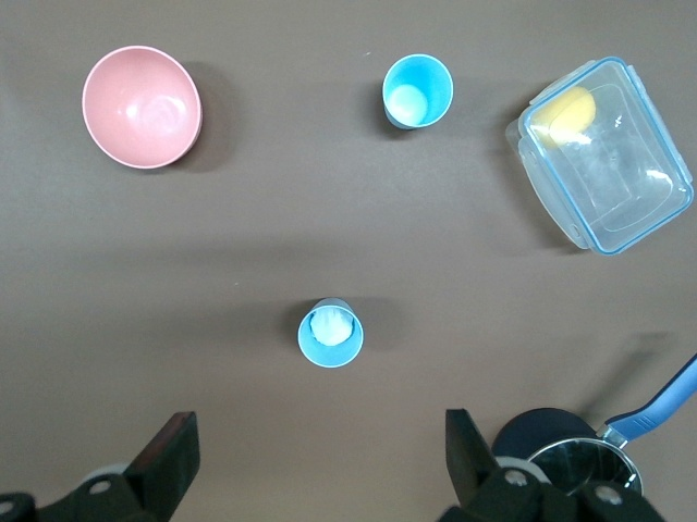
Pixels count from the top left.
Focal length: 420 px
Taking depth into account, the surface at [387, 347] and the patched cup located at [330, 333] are 9cm apart.
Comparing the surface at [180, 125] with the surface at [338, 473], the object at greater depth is the surface at [338, 473].
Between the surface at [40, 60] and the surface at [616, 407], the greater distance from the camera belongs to the surface at [616, 407].
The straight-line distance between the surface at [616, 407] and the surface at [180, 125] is 71cm.
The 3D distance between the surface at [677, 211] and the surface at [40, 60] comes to 79cm.
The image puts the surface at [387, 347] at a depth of 58cm.
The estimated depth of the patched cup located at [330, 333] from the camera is 56cm.
